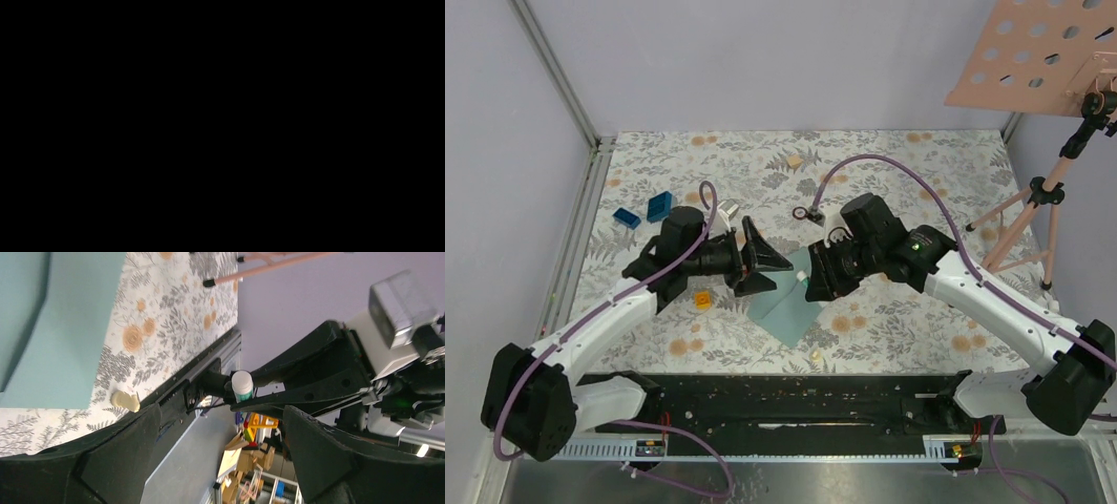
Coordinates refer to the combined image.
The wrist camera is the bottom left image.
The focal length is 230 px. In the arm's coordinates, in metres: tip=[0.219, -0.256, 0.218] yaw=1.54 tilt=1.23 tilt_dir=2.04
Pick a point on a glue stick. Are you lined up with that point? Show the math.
Glue stick: at (243, 385)
Spot straight below the gripper: (25, 368)
Error right in the picture ≈ 0.055 m
Error up in the picture ≈ -0.007 m
Picture right, in the arm's axes = (cos(yaw), sin(yaw)) = (cos(1.54), sin(1.54)) = (0.031, 1.000)
Picture up, in the arm's axes = (-sin(yaw), cos(yaw)) = (-1.000, 0.031)
Move = error right × picture right + error up × picture up = 0.055 × (0.031, 1.000) + (-0.007) × (-1.000, 0.031) = (0.009, 0.055) m
Goal = tip + move = (0.219, -0.256) + (0.009, 0.055) = (0.228, -0.201) m
Length of the move = √(0.009² + 0.055²) = 0.056 m
Lined up (within 0.02 m)? 0.056 ≥ 0.02, so no
